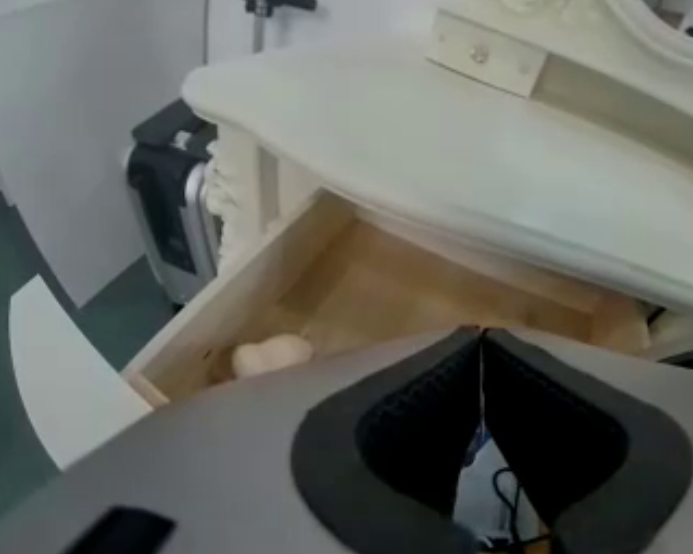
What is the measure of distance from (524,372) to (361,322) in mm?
226

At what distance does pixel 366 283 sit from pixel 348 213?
0.266 feet

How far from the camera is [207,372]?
253 millimetres

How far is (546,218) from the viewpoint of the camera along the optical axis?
0.206 m

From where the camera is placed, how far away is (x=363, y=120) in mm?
271

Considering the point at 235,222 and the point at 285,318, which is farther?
the point at 235,222

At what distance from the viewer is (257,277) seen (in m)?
0.261

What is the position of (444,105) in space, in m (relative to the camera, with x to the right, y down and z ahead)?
(0.097, -0.184, 0.313)

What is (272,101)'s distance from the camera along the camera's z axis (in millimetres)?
275

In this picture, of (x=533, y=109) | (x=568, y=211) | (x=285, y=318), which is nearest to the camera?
(x=568, y=211)

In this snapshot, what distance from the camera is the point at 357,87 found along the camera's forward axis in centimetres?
31.3

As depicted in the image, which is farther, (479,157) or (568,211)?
(479,157)

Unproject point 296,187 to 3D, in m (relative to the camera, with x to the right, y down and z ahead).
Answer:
(-0.056, -0.092, 0.359)

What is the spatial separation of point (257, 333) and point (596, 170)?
359mm

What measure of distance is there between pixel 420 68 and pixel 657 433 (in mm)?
460

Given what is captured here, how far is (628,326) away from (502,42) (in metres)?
0.382

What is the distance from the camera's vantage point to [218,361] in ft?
0.847

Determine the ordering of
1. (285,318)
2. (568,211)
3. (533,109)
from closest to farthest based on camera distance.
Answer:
(568,211)
(285,318)
(533,109)

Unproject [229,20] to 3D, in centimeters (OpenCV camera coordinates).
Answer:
(-36.0, -61.3, 72.1)

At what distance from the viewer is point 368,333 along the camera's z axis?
30.1 centimetres

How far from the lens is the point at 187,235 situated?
2.052 ft

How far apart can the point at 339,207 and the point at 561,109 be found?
0.356 metres

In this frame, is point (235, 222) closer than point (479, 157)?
No
